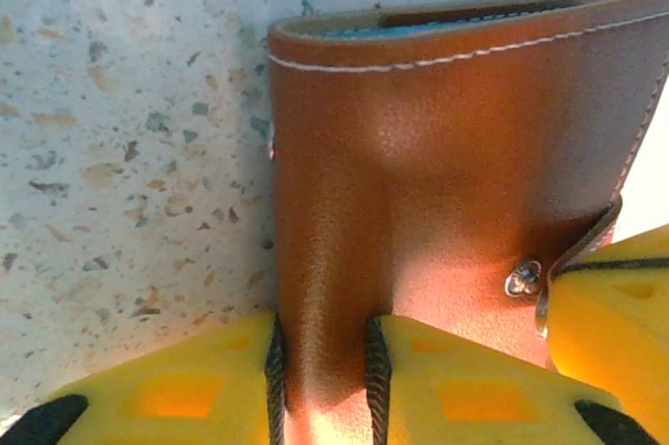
[request] Work out how far left or right the brown leather cover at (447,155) is from the claw. I need it in mm.
[reply] 17 millimetres right
[request] vertical offset of the brown leather cover from the tool axis in the gripper's frame? I need it in mm.
[reply] 38 millimetres up
